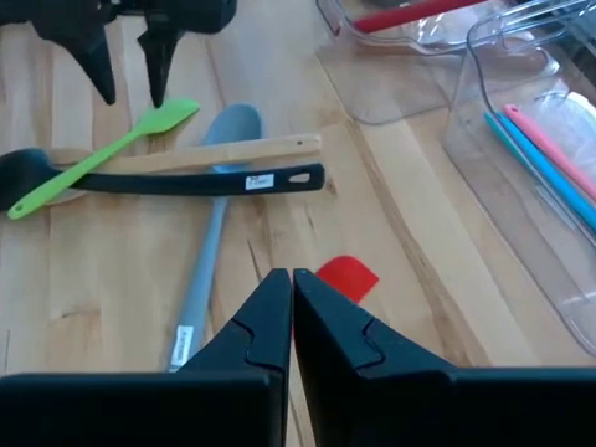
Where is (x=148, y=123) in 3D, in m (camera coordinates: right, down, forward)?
(-0.151, -0.100, 0.392)

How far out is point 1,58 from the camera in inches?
18.11

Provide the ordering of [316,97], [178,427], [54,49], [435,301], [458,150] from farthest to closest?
[54,49]
[316,97]
[458,150]
[435,301]
[178,427]

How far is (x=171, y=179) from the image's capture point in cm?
34.8

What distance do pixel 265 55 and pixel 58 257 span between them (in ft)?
0.988

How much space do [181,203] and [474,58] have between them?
1.071 ft

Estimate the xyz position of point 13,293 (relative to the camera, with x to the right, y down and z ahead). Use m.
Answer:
(-0.244, 0.060, 0.322)

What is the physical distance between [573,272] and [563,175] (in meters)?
0.084

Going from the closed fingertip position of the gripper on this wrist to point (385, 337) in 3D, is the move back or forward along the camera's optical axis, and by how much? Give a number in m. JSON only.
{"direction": "back", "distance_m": 0.039}

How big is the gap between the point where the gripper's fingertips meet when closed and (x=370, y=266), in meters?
0.230

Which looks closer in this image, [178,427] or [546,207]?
[178,427]

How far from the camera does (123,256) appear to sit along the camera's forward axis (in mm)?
337

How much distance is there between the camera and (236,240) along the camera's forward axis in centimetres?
34.4

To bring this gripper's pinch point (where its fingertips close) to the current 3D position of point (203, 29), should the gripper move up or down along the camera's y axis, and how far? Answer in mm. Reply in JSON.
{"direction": "up", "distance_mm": 159}

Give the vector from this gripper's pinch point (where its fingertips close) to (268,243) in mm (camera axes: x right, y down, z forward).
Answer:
(-25, 0, 232)

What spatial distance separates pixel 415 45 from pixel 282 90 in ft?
0.493

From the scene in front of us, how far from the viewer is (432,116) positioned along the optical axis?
0.402m

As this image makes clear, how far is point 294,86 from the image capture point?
1.396 ft

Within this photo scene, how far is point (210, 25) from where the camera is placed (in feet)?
0.932

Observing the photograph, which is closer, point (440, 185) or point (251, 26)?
point (440, 185)

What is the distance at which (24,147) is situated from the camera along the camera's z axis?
0.395 m

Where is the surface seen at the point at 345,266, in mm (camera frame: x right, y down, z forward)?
(37, 34, 329)

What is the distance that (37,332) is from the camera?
1.007ft

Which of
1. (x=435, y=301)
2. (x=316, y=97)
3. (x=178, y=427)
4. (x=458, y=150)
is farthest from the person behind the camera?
(x=316, y=97)

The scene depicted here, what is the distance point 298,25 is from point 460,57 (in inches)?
7.13

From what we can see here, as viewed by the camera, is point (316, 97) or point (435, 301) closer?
point (435, 301)

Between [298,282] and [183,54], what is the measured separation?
43.7 centimetres
